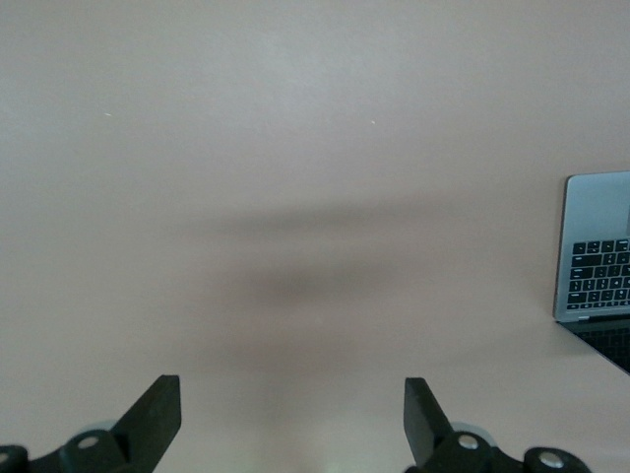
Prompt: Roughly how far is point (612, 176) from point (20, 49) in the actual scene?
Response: Around 751 mm.

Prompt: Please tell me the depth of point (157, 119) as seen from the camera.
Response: It's 472 mm away.

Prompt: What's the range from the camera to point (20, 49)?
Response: It's about 449 mm away.

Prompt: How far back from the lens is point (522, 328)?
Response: Around 553 mm.

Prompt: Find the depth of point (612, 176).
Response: The camera is 492 mm from point (612, 176).

